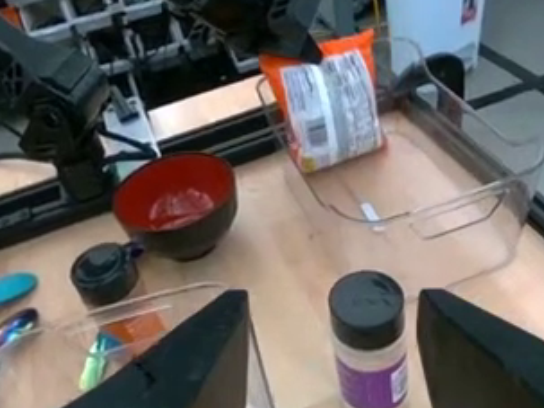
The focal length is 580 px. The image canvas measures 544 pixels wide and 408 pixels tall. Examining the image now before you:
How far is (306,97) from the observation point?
1.810 feet

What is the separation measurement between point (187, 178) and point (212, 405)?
0.500 metres

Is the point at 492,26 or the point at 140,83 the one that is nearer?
the point at 140,83

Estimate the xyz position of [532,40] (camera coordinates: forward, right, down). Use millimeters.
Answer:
(2446, 1104, -692)

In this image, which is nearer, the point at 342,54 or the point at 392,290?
the point at 392,290

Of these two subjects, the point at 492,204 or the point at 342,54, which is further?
the point at 342,54

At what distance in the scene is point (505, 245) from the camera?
18.26 inches

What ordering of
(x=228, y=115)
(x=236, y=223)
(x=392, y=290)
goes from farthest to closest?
(x=228, y=115) > (x=236, y=223) > (x=392, y=290)

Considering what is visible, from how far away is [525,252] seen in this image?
1.596 feet

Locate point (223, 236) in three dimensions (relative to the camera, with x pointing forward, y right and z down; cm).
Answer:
(53.2, -4.4, 3.0)

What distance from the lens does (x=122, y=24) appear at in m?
2.091

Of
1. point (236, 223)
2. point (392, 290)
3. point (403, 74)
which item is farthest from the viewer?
point (403, 74)

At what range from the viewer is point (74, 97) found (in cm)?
54.8

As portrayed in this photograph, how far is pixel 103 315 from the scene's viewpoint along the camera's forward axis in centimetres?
40.8

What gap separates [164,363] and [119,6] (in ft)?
7.091

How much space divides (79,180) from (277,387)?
314 millimetres

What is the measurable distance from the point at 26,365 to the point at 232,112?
39.0 centimetres

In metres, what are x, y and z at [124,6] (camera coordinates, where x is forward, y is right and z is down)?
(2.046, -0.519, -0.695)

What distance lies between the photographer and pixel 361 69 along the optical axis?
56.1 cm

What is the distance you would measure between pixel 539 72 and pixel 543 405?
2.458 m

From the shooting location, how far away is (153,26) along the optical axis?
7.071 ft

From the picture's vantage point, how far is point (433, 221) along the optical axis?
410mm

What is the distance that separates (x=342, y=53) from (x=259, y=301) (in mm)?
251
